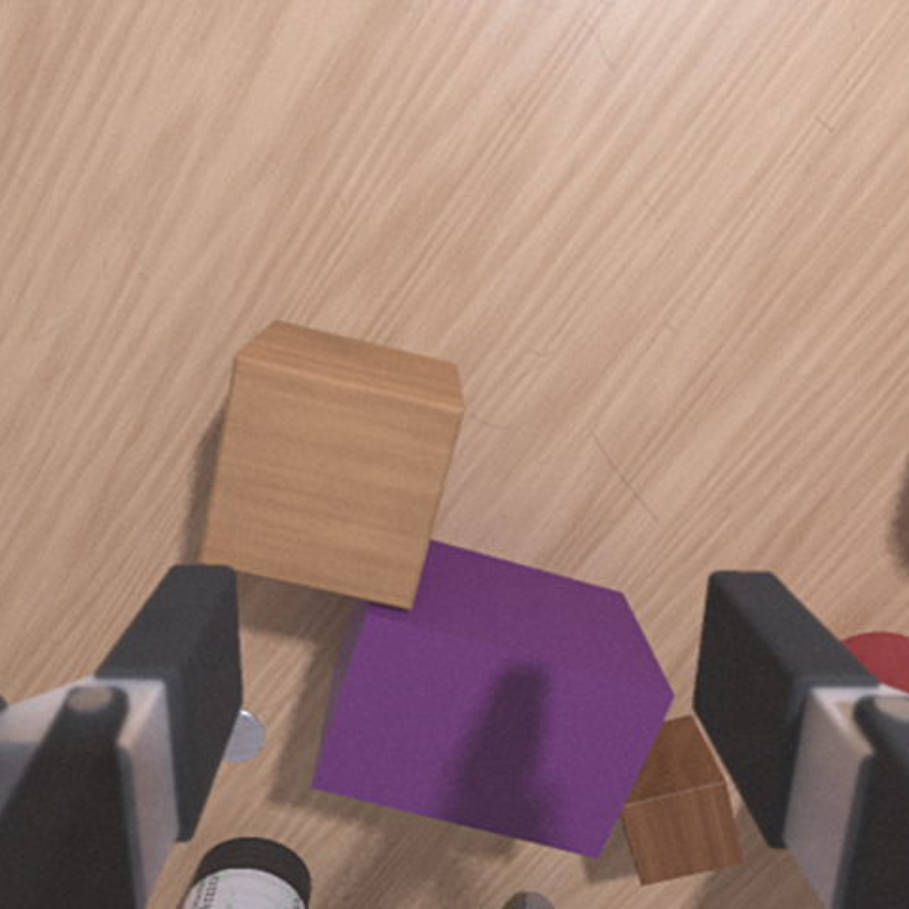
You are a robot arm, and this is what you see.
Q1. Tell me the horizontal and vertical moves to align the end effector with the block @ (680, 809).
A1. Needs 7.4 cm to the right and 11.4 cm down to point at the block @ (680, 809).

Q2. how far to strafe and how far to raise or lower to aim at the block @ (332, 463)
A2. 3.0 cm to the left and 0.9 cm up, roughly.

Q3. What is the up/down distance the TCP must travel in the tool frame to align with the coin @ (245, 737)?
A3. Target offset 11.1 cm down.

Q4. In the left-right direction, how far is the block @ (495, 703) from the fingers?
A4. 1.2 cm to the right, more or less.

Q5. Determine how far the end effector tips are from the spot at pixel (103, 247).
A5. approx 16.9 cm

Q6. How do I reposition the tool tip sideways and up or down so it's aimed at the spot at pixel (413, 728)?
A6. 1.0 cm to the left and 6.6 cm down in the tool frame.

Q7. Q: in the tool frame, how should the end effector translate to align with the spot at pixel (336, 419)?
A7. 2.8 cm to the left and 2.0 cm up.

